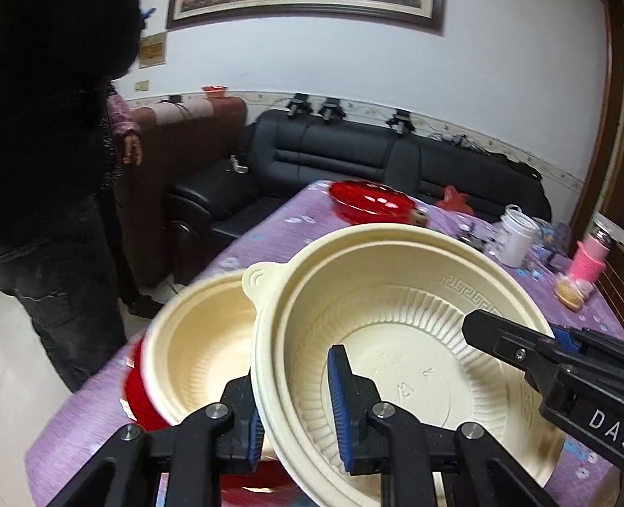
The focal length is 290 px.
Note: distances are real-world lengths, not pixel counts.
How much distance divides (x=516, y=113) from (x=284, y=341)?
196.3 cm

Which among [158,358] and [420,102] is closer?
[158,358]

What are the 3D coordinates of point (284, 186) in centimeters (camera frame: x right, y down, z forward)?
(-14.6, -36.5, 157.3)

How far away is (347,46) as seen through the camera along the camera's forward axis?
1428 millimetres

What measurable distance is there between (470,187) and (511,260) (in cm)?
102.9

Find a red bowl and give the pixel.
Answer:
(143,395)

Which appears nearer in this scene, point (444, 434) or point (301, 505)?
point (444, 434)

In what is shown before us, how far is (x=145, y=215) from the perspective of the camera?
119.5cm

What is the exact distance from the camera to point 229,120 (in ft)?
5.17

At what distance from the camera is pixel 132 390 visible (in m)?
0.18

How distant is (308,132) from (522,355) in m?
1.59

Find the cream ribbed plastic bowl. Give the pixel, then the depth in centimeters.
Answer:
(404,337), 15.4 centimeters

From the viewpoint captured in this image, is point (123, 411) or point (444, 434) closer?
point (444, 434)

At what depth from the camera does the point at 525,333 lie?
0.10m

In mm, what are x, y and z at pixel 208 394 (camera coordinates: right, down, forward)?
(-73, 99, 182)

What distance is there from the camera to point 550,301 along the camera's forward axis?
1.470ft

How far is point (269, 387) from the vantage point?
80 millimetres

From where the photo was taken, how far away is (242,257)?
1.380 feet

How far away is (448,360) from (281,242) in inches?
14.29
